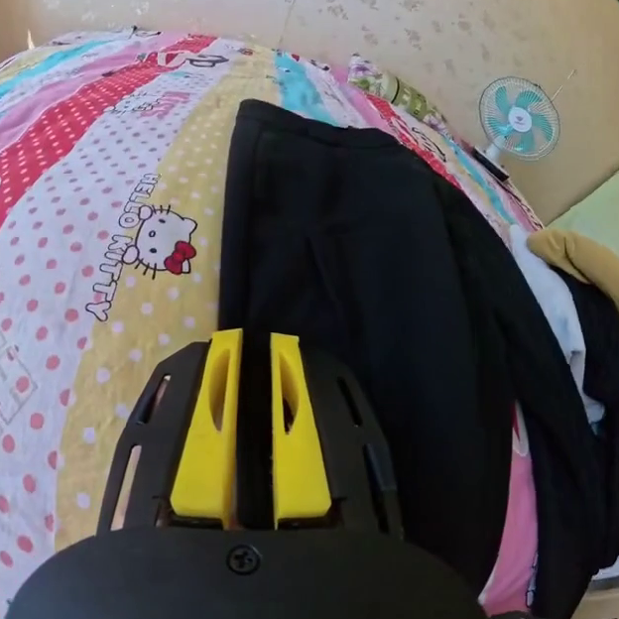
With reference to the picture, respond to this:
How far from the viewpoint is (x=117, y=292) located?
0.151 metres

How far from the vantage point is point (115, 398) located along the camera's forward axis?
0.121 m

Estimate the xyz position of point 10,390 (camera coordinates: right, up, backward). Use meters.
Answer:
(-0.165, -0.041, -0.092)

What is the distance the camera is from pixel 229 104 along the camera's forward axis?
35.9cm

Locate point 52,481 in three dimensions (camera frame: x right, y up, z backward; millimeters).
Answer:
(-128, -86, -84)

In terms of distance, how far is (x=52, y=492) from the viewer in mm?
81

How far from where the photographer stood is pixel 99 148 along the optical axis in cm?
21.6

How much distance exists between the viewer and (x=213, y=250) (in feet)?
0.639

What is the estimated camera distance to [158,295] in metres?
0.161

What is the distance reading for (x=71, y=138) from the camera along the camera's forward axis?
0.694 ft

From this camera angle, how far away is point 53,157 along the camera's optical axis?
18.8 cm

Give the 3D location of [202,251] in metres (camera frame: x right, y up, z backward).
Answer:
(-0.075, 0.043, -0.190)
